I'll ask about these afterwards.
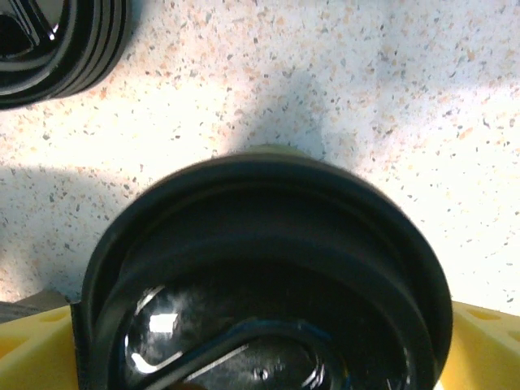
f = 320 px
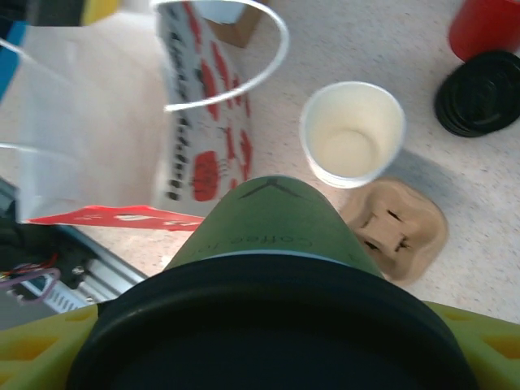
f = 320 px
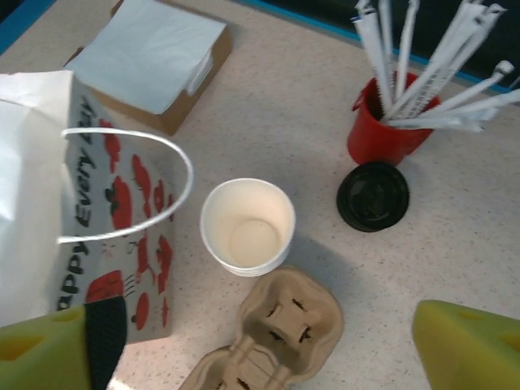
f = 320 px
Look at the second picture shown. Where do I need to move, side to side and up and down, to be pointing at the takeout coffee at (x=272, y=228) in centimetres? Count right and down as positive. [+0.1, -3.1]
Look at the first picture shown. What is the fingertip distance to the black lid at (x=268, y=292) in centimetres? 3.8
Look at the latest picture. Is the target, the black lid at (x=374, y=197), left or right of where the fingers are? right
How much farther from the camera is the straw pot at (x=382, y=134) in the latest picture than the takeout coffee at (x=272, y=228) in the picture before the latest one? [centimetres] 32.8
